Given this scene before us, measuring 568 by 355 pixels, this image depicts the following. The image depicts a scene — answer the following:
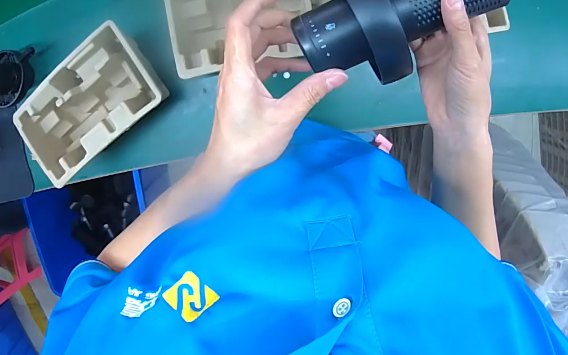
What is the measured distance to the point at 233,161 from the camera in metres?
0.248

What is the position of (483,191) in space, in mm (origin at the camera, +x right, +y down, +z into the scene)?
(182, 11, 278)

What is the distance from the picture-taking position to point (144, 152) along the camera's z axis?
571 mm

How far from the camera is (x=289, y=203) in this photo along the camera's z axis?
0.211 metres

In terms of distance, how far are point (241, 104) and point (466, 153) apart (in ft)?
0.613

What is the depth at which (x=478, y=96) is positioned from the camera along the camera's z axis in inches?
8.89

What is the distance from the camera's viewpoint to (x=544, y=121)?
1329mm

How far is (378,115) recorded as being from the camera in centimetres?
57.2

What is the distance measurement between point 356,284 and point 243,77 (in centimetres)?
15.1

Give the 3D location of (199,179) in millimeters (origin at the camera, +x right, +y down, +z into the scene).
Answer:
(-66, 1, 267)

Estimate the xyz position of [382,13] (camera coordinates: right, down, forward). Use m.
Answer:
(0.063, -0.106, 0.198)

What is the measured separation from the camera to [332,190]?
0.222 meters

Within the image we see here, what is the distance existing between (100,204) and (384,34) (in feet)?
4.362

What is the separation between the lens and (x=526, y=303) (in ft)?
0.572

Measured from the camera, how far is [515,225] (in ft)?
1.713
